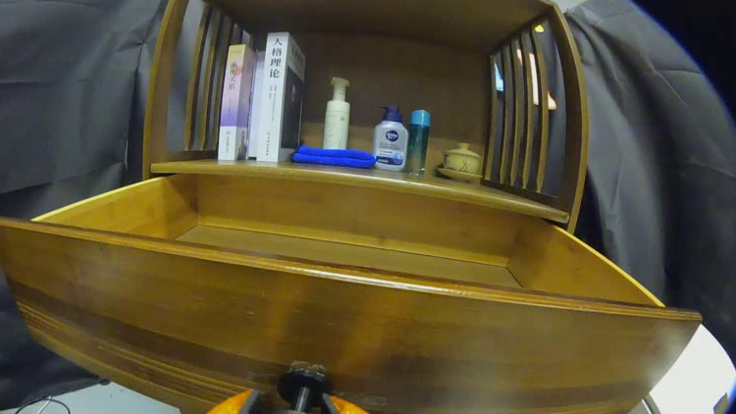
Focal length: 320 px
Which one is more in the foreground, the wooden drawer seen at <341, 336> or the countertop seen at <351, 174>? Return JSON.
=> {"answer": "wooden drawer"}
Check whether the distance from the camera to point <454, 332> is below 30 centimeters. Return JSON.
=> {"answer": true}
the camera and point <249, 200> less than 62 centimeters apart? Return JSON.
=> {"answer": true}
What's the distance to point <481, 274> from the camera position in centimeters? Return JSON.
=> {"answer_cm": 42.1}
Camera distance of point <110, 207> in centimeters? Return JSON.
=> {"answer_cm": 25.8}
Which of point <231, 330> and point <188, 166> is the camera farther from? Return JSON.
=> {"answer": "point <188, 166>"}
